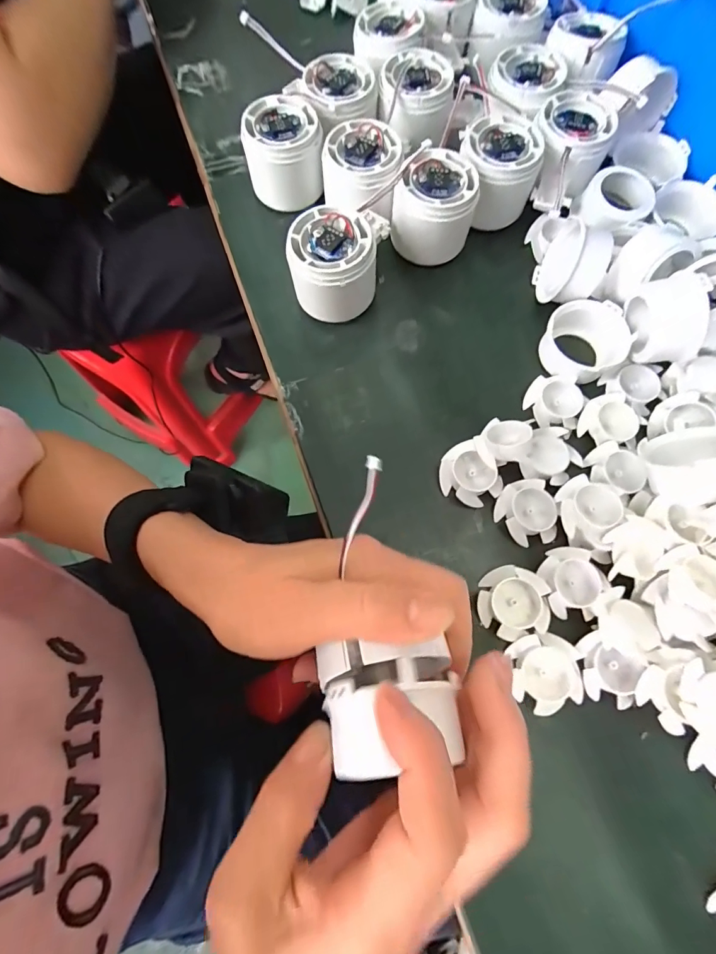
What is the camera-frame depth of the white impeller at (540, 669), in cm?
23.3
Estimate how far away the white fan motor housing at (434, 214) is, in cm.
30.7
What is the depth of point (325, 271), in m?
0.27
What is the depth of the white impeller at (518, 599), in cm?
24.6
